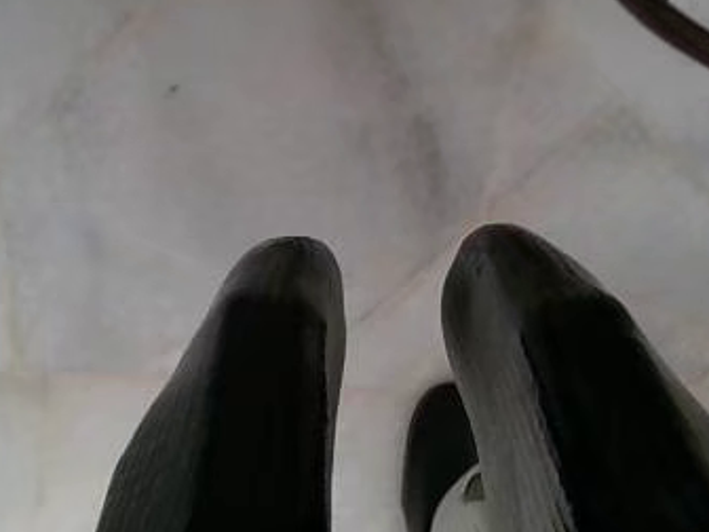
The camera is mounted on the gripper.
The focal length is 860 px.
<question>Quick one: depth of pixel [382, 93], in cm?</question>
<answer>67.4 centimeters</answer>
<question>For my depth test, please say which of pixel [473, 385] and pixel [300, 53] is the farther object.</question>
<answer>Pixel [300, 53]</answer>
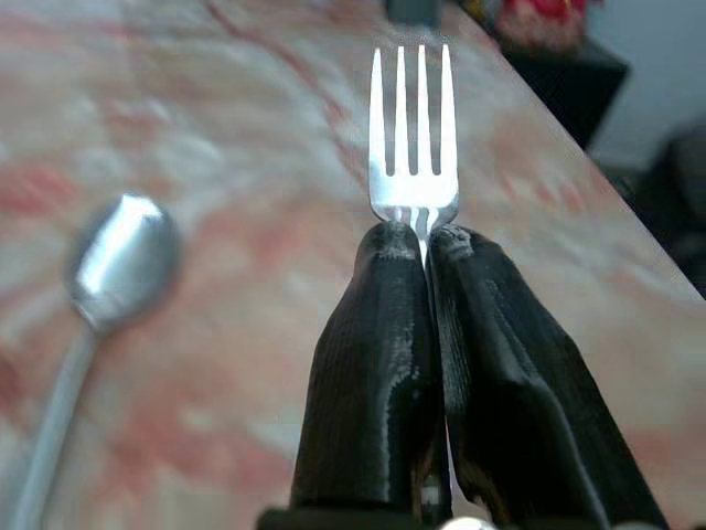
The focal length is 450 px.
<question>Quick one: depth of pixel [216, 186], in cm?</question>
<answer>23.8 centimeters</answer>
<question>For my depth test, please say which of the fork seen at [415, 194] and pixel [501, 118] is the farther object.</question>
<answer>Pixel [501, 118]</answer>
